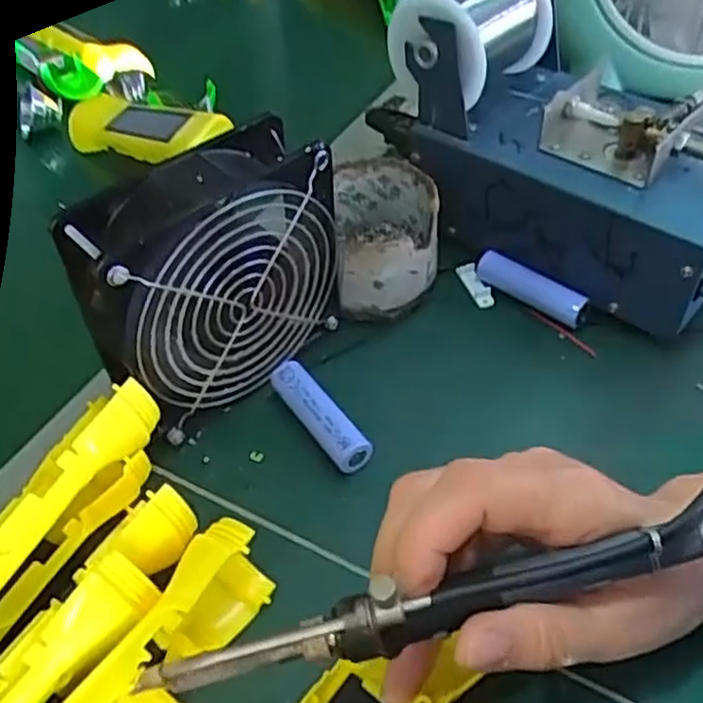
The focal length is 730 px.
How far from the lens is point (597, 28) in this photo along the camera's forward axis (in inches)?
19.30

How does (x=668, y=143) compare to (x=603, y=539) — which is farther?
(x=668, y=143)

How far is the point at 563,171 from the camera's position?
1.238 ft

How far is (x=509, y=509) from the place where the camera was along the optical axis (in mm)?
215

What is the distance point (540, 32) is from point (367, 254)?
0.529 feet

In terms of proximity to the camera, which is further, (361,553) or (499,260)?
(499,260)

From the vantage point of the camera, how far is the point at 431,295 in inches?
16.36

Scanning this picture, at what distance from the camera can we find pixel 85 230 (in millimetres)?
288

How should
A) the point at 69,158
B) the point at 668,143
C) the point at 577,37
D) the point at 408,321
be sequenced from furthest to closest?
the point at 69,158 → the point at 577,37 → the point at 408,321 → the point at 668,143

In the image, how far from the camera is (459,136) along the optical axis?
40.3 cm

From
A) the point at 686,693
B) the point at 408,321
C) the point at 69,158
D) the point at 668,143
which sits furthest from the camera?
the point at 69,158

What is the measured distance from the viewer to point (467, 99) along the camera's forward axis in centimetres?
38.4

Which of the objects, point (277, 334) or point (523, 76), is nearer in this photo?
point (277, 334)

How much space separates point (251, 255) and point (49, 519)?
136mm

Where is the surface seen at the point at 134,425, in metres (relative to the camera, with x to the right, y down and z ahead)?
(-0.091, 0.031, 0.305)

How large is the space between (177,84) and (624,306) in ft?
2.642

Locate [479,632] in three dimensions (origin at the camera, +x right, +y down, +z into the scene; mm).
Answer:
(38, 83, 214)

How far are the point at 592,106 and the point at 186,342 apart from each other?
25.3 cm

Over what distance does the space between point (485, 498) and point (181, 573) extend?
11.9 centimetres

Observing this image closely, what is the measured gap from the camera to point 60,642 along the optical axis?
0.813ft

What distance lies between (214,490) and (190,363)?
0.201 feet

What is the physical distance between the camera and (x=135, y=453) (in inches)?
12.24

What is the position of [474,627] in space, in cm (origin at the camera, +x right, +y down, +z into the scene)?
(3.6, 8.2, 21.5)
